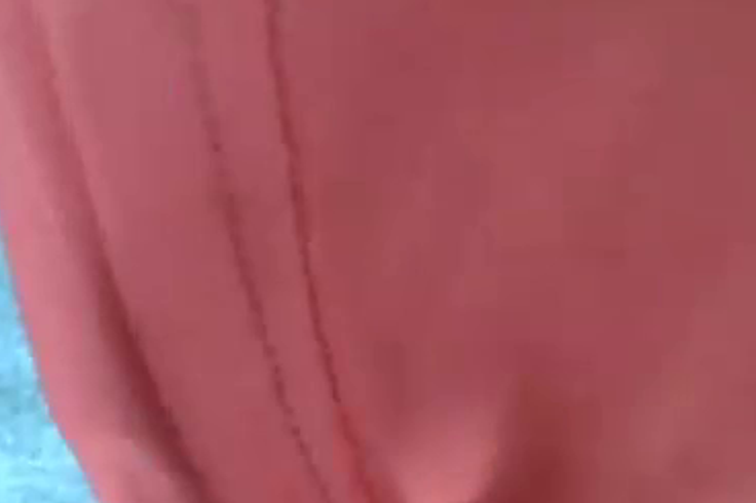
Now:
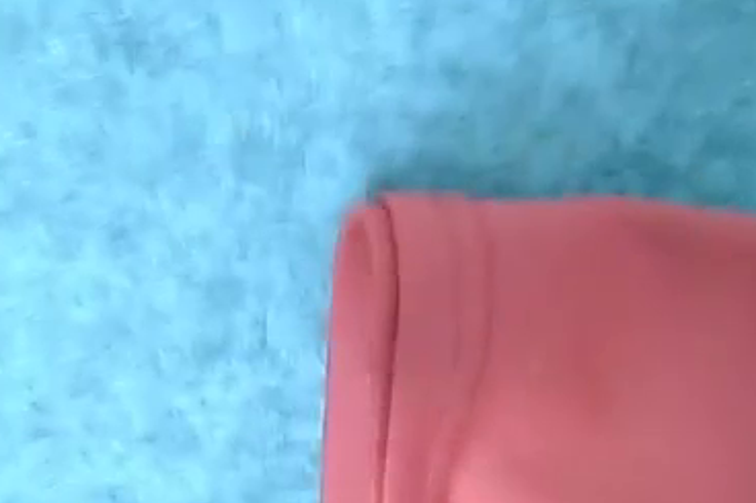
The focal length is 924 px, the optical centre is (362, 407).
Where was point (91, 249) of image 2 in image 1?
out of view
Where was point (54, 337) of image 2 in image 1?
out of view
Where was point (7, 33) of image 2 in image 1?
out of view
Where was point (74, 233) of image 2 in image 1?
out of view
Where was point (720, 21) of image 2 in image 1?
out of view
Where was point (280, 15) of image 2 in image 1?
out of view
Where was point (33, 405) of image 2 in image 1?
out of view
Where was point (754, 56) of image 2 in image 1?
out of view
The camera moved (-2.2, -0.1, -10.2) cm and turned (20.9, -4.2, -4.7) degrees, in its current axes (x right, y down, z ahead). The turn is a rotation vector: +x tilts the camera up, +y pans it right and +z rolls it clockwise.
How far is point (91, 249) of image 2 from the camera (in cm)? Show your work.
In image 1: out of view, so can't triangulate
Depth ≈ 19.4 cm
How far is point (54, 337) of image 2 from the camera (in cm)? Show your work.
In image 1: out of view, so can't triangulate
Depth ≈ 19.8 cm
